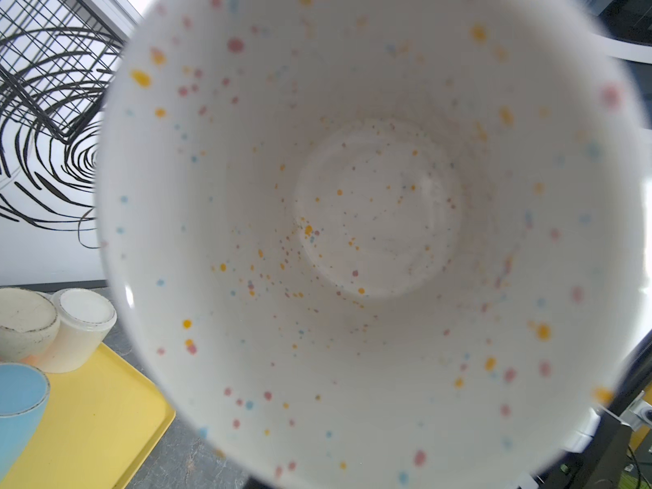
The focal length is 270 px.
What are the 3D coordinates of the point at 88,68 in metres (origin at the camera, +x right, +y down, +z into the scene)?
(-0.312, -0.216, 0.364)

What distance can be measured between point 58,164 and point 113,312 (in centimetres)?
22.1

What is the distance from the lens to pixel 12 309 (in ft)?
1.002

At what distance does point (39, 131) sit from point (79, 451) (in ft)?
1.268

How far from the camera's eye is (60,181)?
0.427 m

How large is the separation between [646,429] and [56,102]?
50.21 inches

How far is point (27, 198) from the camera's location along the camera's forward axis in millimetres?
403

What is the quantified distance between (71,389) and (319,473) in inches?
19.61

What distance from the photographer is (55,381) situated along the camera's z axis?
1.215ft

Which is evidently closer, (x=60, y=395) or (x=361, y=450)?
(x=361, y=450)

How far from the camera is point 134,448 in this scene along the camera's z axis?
374 mm

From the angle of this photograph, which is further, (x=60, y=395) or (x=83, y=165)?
(x=83, y=165)

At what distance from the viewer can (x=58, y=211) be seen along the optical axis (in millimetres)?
451

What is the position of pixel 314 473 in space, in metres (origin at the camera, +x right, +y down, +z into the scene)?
(-0.002, 0.043, 0.054)

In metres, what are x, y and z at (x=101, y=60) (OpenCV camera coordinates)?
(-0.298, -0.229, 0.368)

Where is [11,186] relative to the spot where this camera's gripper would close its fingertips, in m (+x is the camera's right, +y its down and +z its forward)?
(-0.434, -0.128, 0.288)

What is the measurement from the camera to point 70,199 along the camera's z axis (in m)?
0.454

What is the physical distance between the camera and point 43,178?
405 mm

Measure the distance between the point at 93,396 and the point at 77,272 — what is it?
0.273 metres

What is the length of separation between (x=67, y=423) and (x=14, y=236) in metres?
0.278

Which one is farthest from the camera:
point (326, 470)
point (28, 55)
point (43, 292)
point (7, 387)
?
point (43, 292)

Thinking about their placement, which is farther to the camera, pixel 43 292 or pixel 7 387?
pixel 43 292

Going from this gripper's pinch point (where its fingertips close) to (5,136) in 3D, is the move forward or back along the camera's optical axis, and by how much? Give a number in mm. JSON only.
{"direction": "forward", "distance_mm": 250}

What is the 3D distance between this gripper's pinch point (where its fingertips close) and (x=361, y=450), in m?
0.038

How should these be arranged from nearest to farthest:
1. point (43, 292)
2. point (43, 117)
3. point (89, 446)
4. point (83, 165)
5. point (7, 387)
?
point (7, 387)
point (89, 446)
point (43, 117)
point (83, 165)
point (43, 292)

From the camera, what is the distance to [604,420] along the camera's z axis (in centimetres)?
30.8

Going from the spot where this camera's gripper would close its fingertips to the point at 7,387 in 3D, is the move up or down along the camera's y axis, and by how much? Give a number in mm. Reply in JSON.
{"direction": "down", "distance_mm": 65}
